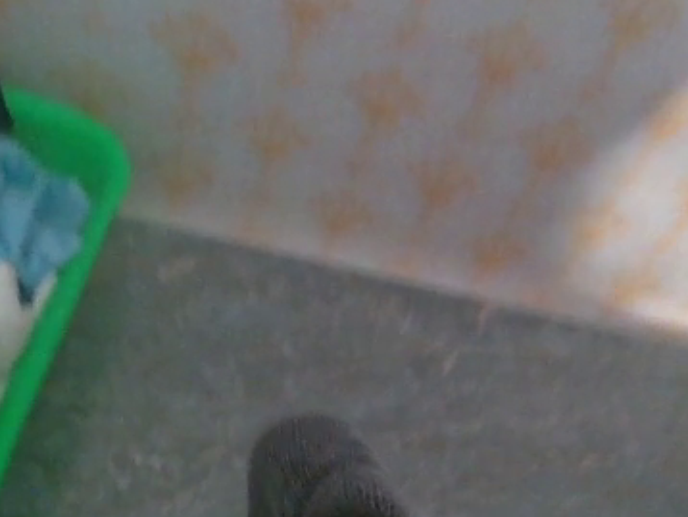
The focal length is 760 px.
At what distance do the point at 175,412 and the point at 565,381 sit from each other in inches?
13.24

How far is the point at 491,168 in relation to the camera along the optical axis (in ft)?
2.017

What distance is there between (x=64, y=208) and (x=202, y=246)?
14.3cm

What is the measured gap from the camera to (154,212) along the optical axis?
65.4cm

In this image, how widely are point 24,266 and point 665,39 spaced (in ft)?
1.471

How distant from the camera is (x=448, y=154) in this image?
0.608m

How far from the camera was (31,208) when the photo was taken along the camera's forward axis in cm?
49.3

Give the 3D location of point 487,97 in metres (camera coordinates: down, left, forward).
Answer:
(-0.120, -0.108, 0.568)

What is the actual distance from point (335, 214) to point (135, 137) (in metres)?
0.175

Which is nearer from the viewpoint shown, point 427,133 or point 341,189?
point 427,133

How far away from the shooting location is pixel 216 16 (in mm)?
537

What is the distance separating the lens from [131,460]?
508 mm

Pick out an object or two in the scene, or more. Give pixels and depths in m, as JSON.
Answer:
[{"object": "green plastic basket", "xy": [104, 185], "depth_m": 0.545}]

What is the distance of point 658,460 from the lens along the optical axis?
2.038 ft

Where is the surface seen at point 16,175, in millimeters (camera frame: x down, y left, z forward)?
(-54, 216, 517)

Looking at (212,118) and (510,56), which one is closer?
(510,56)

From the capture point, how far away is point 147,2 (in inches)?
21.03

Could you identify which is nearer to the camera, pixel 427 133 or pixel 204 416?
pixel 204 416
